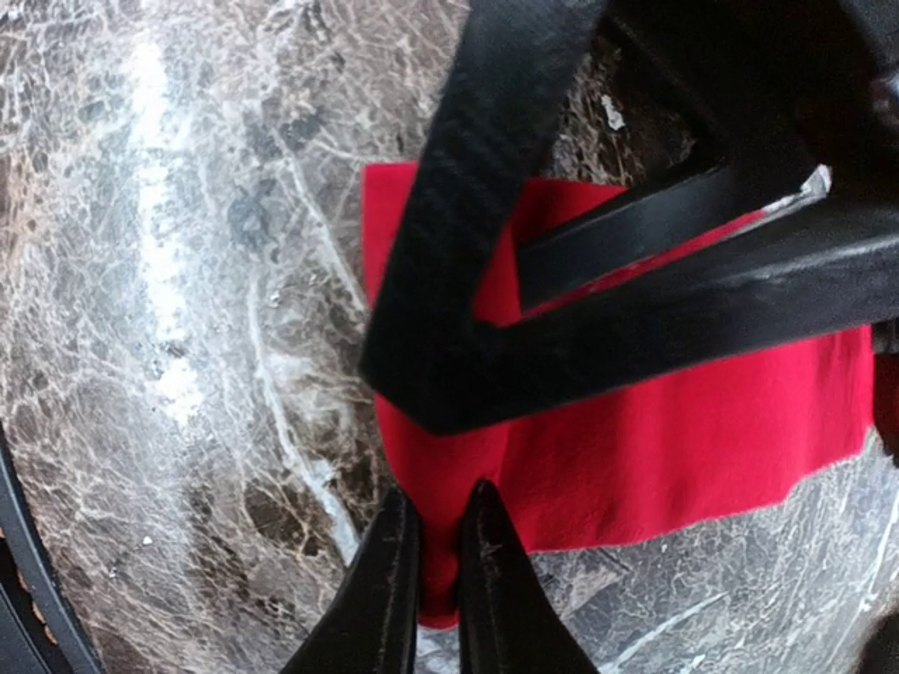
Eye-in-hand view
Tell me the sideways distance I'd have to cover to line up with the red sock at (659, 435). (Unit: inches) It's 2.0 in to the right.
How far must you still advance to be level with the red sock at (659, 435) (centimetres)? Approximately 2.2 cm.
